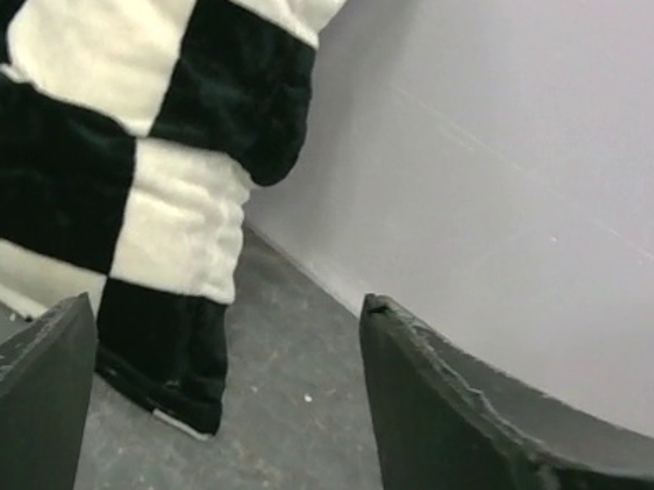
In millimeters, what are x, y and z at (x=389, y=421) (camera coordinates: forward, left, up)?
(132, -11, -32)

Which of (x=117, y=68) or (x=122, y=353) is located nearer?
(x=117, y=68)

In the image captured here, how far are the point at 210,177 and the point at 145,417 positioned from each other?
0.21m

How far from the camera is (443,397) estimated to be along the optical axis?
9.9 centimetres

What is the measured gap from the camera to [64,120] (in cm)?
54.6

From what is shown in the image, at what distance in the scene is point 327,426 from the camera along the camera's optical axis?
26.51 inches

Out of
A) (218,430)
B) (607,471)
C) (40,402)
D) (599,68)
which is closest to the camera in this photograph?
(607,471)

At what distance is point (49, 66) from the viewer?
1.835 feet

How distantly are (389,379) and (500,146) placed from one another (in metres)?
0.62

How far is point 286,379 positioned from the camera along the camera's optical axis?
2.285ft

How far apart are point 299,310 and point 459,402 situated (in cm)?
69.5

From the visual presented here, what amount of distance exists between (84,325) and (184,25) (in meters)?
0.47

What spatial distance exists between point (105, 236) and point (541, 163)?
0.41 m

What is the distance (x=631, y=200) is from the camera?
26.58 inches

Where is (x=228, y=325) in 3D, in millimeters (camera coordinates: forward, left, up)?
(719, 102, -82)

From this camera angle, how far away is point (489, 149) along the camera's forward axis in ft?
2.37

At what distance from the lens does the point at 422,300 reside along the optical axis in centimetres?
81.1

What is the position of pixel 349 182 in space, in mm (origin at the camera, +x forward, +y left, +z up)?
(811, -23, 71)

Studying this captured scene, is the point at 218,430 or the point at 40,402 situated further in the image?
the point at 218,430

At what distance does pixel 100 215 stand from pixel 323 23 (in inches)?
10.75

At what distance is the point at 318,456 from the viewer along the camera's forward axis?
0.64m

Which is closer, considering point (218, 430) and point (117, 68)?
point (117, 68)

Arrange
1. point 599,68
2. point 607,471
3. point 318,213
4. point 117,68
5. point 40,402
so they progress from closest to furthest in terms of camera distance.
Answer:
1. point 607,471
2. point 40,402
3. point 117,68
4. point 599,68
5. point 318,213
